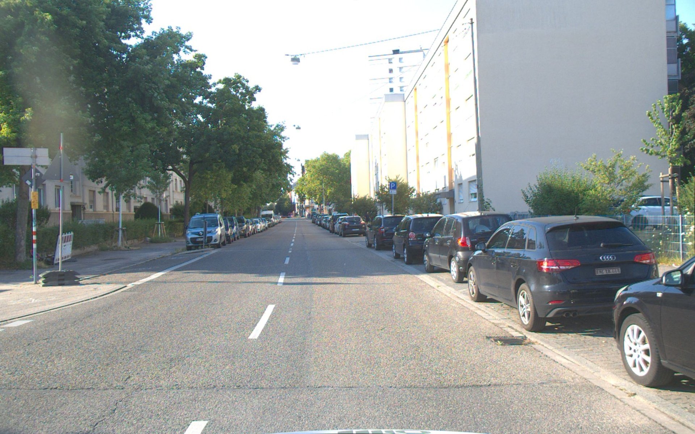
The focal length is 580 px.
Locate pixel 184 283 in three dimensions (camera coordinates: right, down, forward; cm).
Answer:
(-415, 163, 1436)

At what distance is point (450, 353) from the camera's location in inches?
270

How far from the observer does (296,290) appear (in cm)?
1279

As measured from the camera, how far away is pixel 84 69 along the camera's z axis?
19223mm

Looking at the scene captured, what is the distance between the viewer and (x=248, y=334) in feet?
26.1

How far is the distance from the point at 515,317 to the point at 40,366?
6.41 meters

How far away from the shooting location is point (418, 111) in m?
63.6

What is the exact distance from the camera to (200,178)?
168 ft

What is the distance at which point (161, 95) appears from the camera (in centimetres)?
1951

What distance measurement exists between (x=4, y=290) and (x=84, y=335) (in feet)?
26.6

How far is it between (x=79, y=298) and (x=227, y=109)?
108ft

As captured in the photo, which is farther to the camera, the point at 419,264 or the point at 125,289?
the point at 419,264

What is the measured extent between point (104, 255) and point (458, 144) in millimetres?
26869

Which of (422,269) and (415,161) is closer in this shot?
(422,269)

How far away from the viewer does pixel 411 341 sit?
7.43m

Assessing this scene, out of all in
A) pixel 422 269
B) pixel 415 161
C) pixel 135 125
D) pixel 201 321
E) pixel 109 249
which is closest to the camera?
pixel 201 321

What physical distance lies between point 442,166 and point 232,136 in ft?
61.8

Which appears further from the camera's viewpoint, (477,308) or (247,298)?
(247,298)

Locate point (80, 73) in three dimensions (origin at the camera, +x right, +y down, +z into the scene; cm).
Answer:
(-880, -430, 1885)

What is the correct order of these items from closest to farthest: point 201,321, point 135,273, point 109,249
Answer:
point 201,321 → point 135,273 → point 109,249

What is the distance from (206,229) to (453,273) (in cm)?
1805

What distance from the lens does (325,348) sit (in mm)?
7147

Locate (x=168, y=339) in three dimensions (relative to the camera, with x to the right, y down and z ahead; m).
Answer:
(-2.39, 1.55, 7.59)
